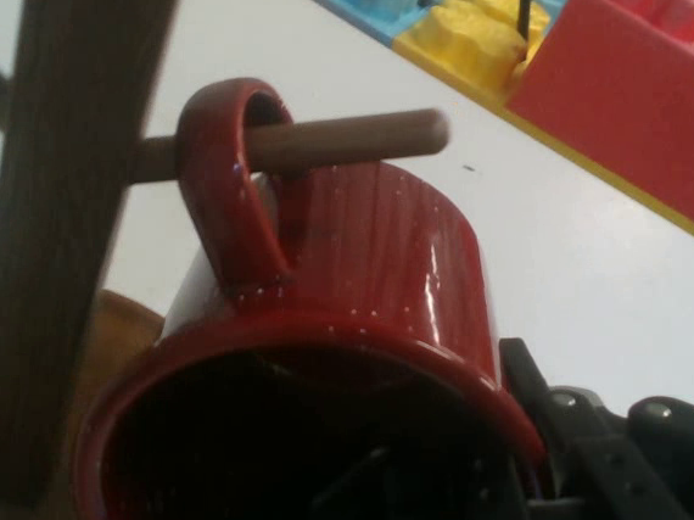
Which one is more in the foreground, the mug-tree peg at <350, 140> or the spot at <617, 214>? mug-tree peg at <350, 140>
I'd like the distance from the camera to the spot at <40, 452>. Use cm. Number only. 19.9
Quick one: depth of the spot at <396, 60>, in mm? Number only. 570
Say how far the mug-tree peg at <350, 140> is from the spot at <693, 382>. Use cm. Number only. 35.1
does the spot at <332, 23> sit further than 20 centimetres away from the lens yep
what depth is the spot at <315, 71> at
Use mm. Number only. 508
